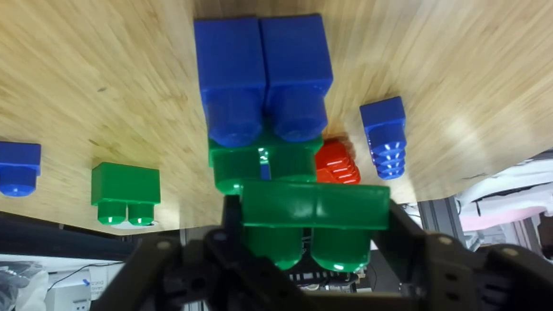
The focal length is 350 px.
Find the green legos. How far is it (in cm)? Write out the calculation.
Position in the image: (315, 207)
Endpoints: (243, 223), (379, 229)
Size in the image = √((379 - 243)² + (229 - 223)²) = 136 px
Real size ≈ 5.6 cm
Depth = focal length × real size / size in the image = 350 × 5.6 / 136 = 14.4 cm
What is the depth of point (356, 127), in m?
0.317
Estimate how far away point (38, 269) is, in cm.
87.5
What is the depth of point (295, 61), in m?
0.163
